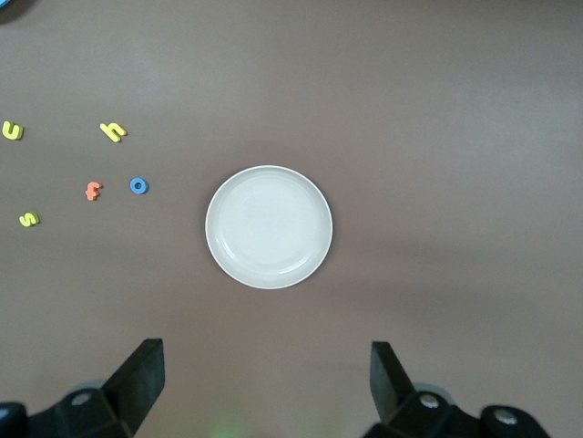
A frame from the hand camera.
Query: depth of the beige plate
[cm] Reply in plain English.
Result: Measured from the camera, the beige plate is 56.9 cm away.
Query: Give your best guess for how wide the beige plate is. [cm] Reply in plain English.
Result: The beige plate is approximately 20.0 cm in width.
